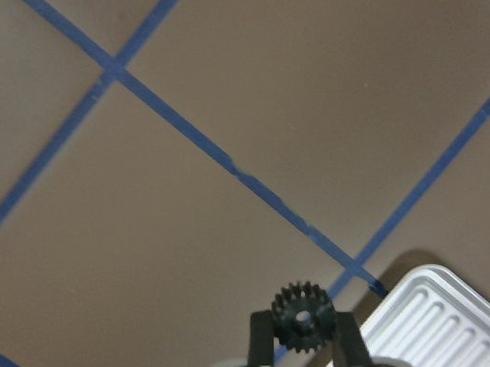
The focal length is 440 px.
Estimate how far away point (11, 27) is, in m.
0.305
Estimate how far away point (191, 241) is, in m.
0.345
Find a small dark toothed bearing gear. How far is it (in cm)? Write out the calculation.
Location: (302, 308)
Edges: (304, 283), (304, 350)
Span in pixels = 350 − 283 = 67 px
Actual span ≈ 2.4 cm
Distance = focal length × actual span / span in pixels = 440 × 2.4 / 67 = 15.8 cm
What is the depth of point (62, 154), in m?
0.324
